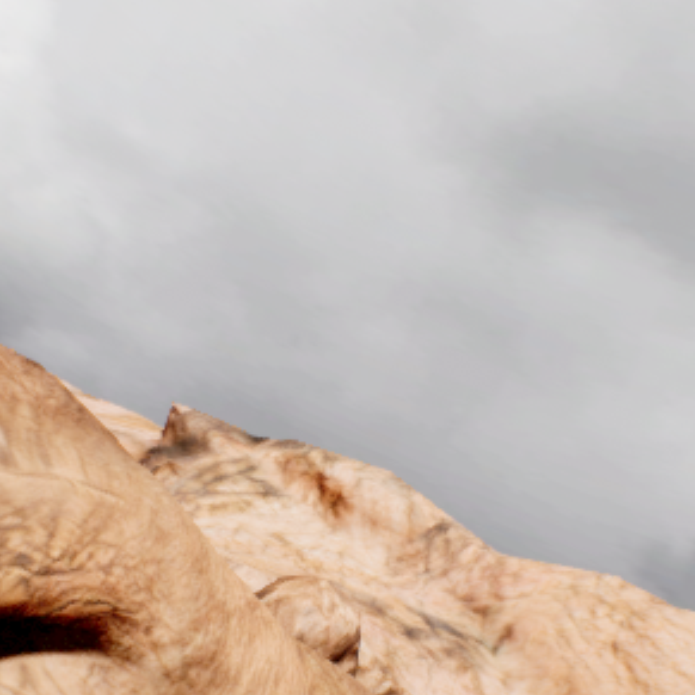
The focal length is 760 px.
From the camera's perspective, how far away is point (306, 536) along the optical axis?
1185 inches

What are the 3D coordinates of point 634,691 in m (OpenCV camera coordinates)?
(8.40, 10.21, 21.39)

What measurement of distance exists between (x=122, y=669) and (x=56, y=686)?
2.73 ft

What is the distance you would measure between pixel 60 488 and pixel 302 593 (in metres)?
7.63

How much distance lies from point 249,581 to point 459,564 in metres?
13.9

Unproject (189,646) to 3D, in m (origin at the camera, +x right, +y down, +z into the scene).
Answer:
(-1.84, 3.51, 8.34)

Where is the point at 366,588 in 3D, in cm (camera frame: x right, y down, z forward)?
(64, 862, 2579)

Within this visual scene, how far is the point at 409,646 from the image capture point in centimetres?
2209

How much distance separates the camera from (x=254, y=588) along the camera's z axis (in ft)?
60.9

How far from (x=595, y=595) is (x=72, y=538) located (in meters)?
23.0

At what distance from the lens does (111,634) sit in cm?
781

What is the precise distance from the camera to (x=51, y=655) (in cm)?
750

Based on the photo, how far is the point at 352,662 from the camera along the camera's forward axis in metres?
14.9

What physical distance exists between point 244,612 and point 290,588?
503cm

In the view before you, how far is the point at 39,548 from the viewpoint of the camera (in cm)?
693

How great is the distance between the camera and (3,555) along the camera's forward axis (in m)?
6.56

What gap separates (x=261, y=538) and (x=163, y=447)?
375 inches

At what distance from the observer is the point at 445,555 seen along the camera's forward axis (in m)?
30.9
